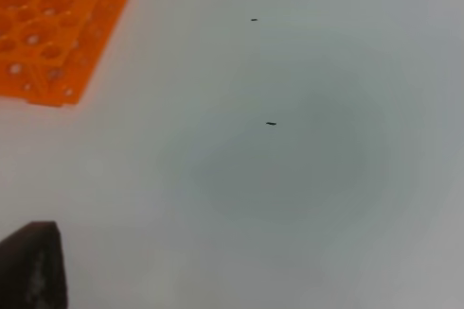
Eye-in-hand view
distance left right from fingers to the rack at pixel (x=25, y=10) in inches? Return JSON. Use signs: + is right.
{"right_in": -7.9}

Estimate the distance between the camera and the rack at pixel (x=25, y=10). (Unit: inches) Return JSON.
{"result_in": 19.3}

